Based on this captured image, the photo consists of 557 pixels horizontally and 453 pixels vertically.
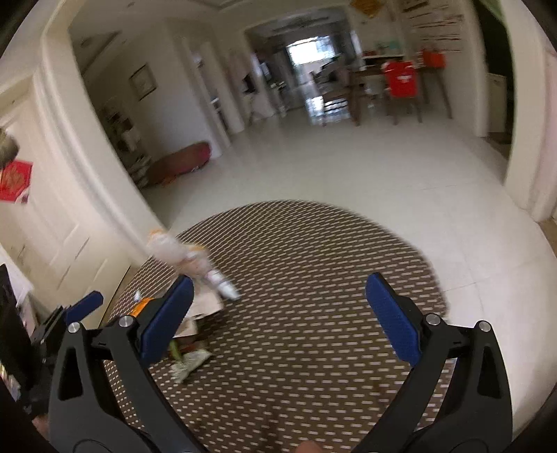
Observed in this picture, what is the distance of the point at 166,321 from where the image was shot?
0.08 meters

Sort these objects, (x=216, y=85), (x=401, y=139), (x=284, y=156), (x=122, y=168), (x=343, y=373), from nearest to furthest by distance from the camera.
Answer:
(x=343, y=373) → (x=122, y=168) → (x=401, y=139) → (x=284, y=156) → (x=216, y=85)

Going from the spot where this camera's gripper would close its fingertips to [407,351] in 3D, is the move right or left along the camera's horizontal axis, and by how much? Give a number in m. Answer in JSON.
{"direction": "right", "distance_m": 0.050}

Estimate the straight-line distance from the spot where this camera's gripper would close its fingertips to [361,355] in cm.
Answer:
17.8

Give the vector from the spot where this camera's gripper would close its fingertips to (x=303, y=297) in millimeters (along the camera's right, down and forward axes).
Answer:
(32, 81, 175)

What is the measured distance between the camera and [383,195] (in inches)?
66.72

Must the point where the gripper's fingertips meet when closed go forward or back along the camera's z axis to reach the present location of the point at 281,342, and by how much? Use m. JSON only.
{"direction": "forward", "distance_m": 0.127}

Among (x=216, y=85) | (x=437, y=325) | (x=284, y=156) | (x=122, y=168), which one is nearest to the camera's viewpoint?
(x=437, y=325)

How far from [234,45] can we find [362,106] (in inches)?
128.78

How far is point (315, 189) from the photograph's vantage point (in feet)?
6.75

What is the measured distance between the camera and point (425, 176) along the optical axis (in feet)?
5.52

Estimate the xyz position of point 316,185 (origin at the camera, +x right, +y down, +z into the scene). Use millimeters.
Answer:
(355, -324, 2112)

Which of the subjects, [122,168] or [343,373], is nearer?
[343,373]

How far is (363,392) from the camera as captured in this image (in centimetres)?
16.8

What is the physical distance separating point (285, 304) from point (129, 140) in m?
4.67

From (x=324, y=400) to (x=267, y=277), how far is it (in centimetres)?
21.9

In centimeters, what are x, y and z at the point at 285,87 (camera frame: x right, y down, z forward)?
(14.6, -343.8, 494.3)

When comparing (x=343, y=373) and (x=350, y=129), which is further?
(x=350, y=129)

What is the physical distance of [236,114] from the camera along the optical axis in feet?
14.48

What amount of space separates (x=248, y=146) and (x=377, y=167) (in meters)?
2.45

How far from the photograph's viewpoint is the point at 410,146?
7.110 ft

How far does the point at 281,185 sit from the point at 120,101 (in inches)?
155.36

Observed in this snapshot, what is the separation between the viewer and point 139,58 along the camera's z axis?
2.55 m

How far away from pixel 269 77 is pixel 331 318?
5.76 m

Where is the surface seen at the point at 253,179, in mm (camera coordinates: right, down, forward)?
(-327, -477, 2631)

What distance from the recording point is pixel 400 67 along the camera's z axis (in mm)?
2064

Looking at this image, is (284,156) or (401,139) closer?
(401,139)
